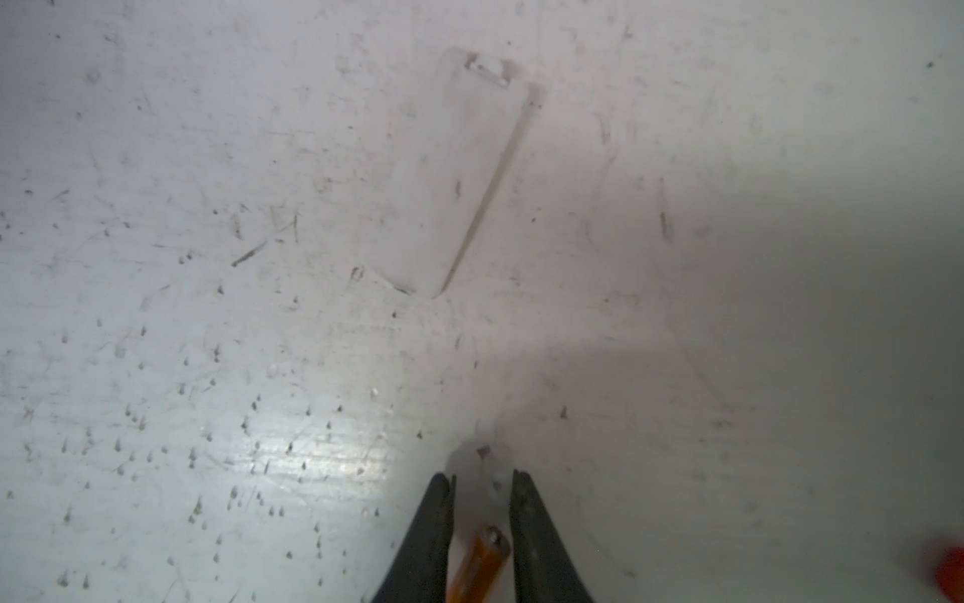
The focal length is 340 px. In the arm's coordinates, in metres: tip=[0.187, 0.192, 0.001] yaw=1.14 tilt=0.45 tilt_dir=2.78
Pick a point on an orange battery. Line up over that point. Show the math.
Orange battery: pixel (483, 562)
Spot straight below the gripper: (477, 481)
Offset right in the picture ≈ 0.002 m
Offset up in the picture ≈ -0.018 m
Picture right, in the arm's axes = (cos(yaw), sin(yaw)) = (cos(1.14), sin(1.14)) = (0.418, 0.909)
Picture up, in the arm's axes = (-sin(yaw), cos(yaw)) = (-0.909, 0.418)
Move = offset right * picture right + offset up * picture up = 0.002 * (0.418, 0.909) + (-0.018) * (-0.909, 0.418) = (0.017, -0.006) m
Goal = tip + move = (0.187, 0.192) + (0.017, -0.006) = (0.204, 0.186) m
Distance to move = sqrt(0.017^2 + (-0.006)^2) = 0.018 m
Lined up to begin with (within 0.02 m)? 0.018 < 0.02, so yes
